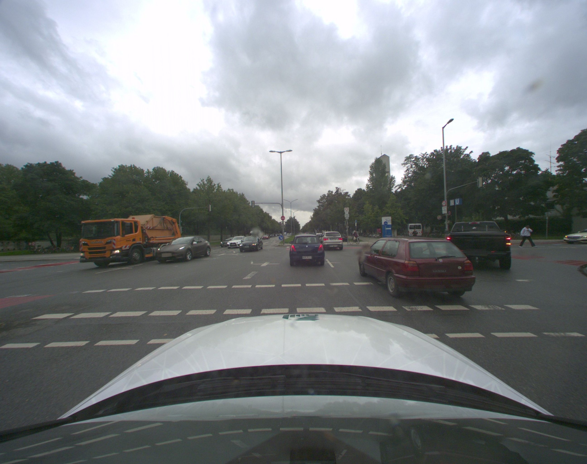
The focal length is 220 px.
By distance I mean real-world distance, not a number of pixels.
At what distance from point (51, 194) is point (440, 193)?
59.8m

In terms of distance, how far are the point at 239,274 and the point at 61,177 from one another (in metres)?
42.5

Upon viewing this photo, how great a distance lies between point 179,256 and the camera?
45.6 ft

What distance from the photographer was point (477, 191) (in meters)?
31.1

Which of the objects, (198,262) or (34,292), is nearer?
(34,292)

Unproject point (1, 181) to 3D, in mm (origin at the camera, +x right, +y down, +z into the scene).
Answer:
(-56645, -9236, 42027)

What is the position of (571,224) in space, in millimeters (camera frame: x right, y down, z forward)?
(37943, -802, 30445)

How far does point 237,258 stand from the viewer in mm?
14527

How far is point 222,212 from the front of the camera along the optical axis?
1670 inches

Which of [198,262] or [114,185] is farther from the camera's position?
[114,185]

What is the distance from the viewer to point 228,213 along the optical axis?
44.3 m

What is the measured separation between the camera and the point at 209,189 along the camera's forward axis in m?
42.4

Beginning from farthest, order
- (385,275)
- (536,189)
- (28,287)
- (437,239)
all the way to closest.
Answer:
(536,189), (28,287), (385,275), (437,239)

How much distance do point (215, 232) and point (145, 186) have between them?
41.2 metres

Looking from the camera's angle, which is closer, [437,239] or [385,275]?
[437,239]

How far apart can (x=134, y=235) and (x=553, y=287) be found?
62.4 ft

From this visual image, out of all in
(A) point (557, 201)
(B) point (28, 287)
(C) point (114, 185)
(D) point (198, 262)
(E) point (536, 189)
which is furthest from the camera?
(C) point (114, 185)

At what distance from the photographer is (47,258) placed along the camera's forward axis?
24887mm

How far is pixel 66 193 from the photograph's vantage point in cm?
3397

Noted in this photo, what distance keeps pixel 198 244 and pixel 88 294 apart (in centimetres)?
954

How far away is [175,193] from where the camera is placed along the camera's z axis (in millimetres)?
39647

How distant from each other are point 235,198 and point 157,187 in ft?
57.8

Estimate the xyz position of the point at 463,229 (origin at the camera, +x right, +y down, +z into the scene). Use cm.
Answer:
(773, -5, 1023)
